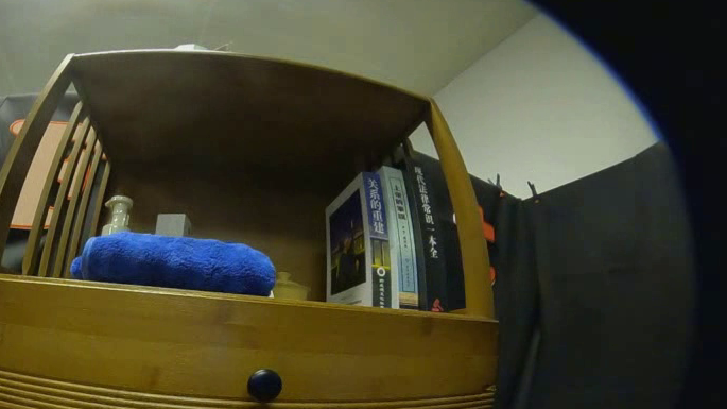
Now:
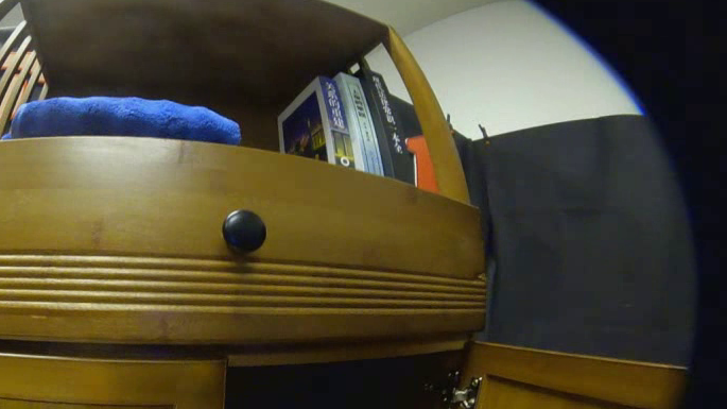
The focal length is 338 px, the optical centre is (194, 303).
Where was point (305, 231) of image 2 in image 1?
[318, 375]
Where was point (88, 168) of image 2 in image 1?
[147, 323]
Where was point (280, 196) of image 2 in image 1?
[300, 346]
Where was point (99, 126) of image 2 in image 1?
[155, 274]
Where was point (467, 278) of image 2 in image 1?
[474, 393]
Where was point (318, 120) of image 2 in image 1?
[360, 224]
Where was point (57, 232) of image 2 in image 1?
[123, 372]
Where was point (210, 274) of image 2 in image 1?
out of view
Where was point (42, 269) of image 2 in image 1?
[112, 398]
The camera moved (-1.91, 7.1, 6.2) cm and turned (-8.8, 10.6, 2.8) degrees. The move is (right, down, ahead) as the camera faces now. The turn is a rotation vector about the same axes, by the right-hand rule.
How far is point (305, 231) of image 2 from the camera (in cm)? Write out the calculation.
In image 1: (318, 375)
Lens distortion: too large to triangulate
Depth by eye ~ 20.2 cm
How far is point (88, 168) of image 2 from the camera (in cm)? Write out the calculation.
In image 1: (147, 323)
Lens distortion: too large to triangulate
Depth by eye ~ 17.7 cm
